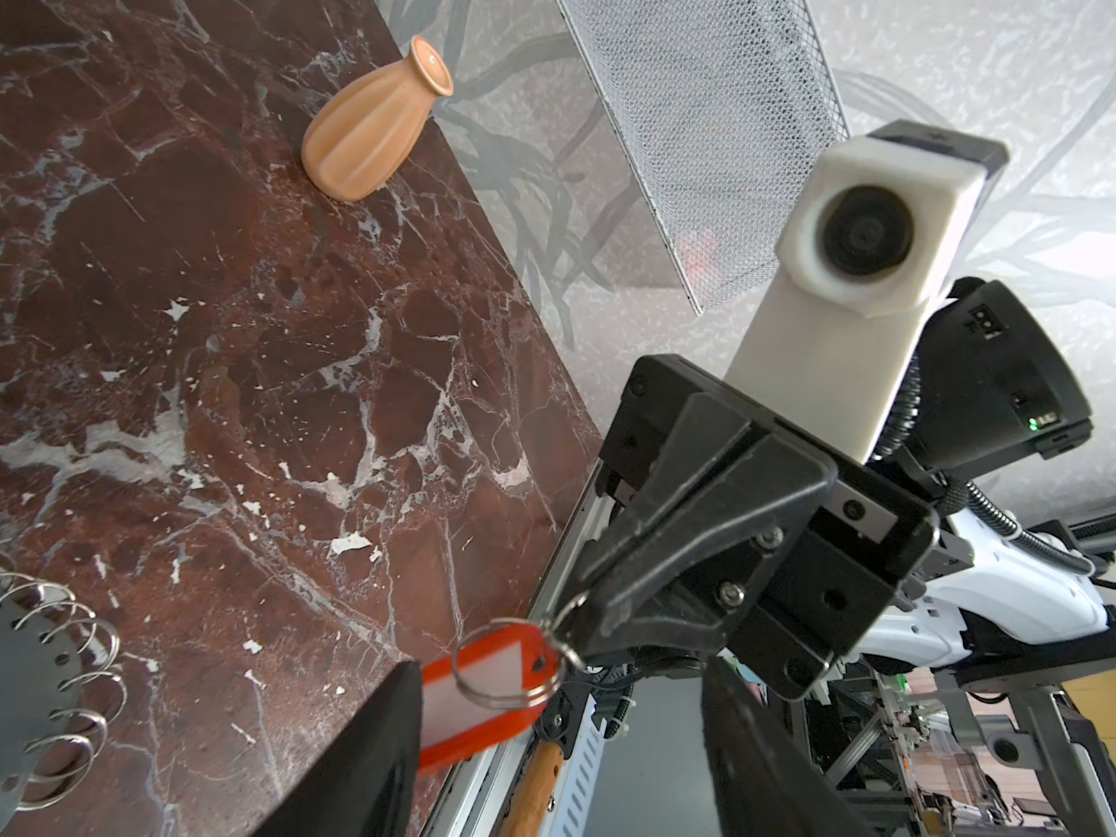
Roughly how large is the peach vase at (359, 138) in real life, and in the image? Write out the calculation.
Physical span ≈ 13.0 cm
Edges: (317, 185), (438, 53)
Apparent span = √((438 − 317)² + (185 − 53)²) = 179 px
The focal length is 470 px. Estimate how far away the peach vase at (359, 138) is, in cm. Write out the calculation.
Distance = focal length × physical span / apparent span = 470 × 13.0 / 179 = 34.1 cm
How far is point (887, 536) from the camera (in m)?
0.14
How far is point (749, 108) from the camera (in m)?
0.50
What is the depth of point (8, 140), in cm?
22.4
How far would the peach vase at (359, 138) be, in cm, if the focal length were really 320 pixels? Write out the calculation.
Distance = focal length × physical span / apparent span = 320 × 13.0 / 179 = 23.2 cm
